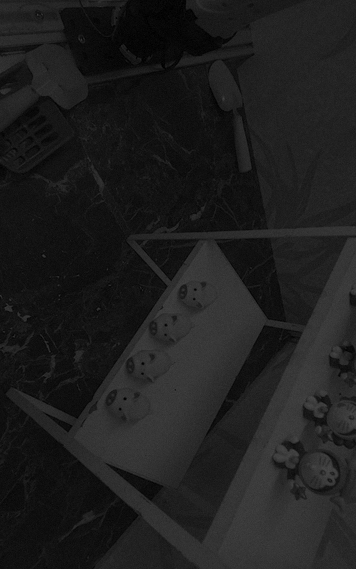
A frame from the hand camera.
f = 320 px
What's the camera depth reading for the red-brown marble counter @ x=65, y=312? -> 467 mm or so.
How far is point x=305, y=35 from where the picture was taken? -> That's 651 mm.
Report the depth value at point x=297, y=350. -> Estimated at 249 mm.
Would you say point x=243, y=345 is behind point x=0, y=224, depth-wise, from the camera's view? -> Yep
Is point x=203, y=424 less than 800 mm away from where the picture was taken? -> Yep
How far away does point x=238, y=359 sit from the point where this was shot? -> Maybe 487 mm.
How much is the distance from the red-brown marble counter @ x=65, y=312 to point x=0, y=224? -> 142 mm
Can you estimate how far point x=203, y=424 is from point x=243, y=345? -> Best guess: 133 mm.
